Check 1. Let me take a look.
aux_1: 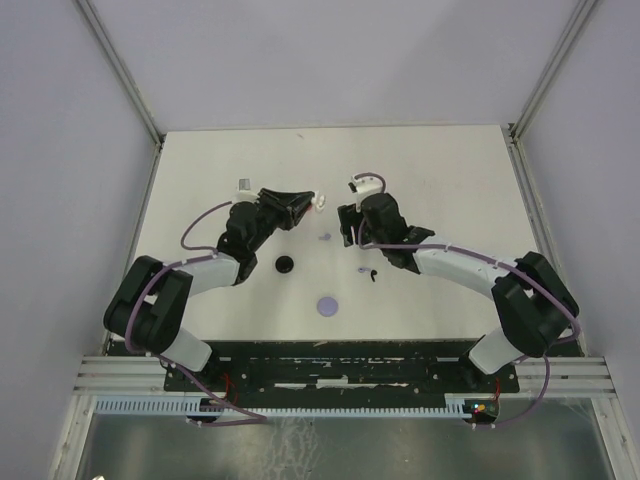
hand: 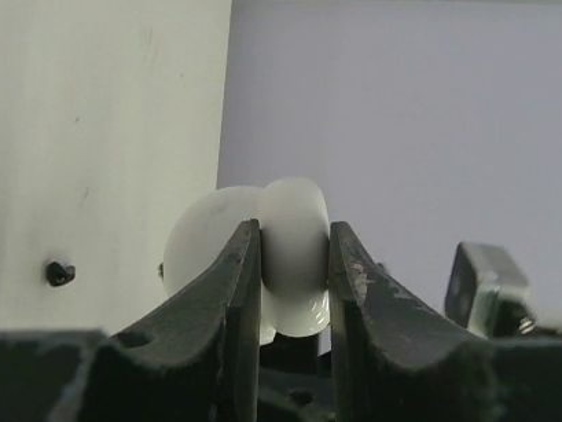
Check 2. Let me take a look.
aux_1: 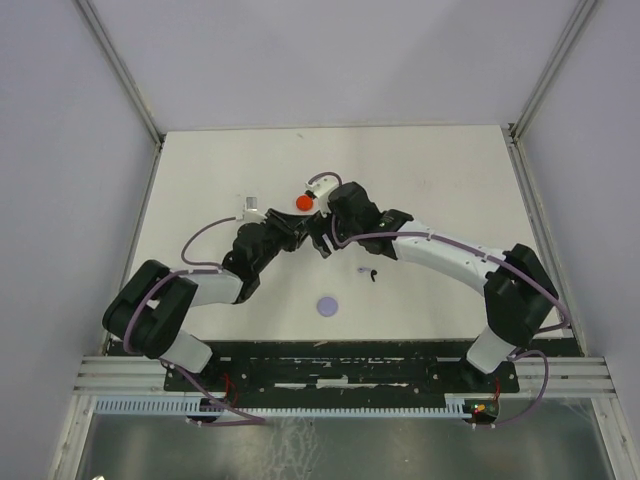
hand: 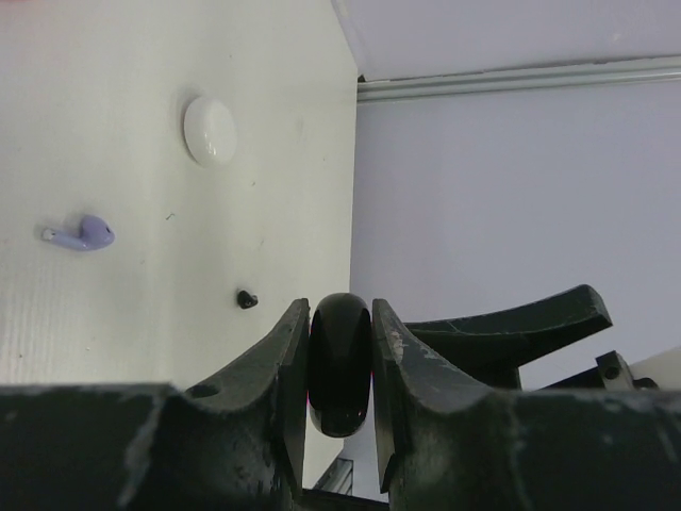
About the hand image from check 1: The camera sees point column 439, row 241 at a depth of 789 millimetres.
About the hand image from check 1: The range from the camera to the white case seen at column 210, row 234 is 160 millimetres.
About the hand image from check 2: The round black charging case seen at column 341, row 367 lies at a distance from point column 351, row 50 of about 733 millimetres.
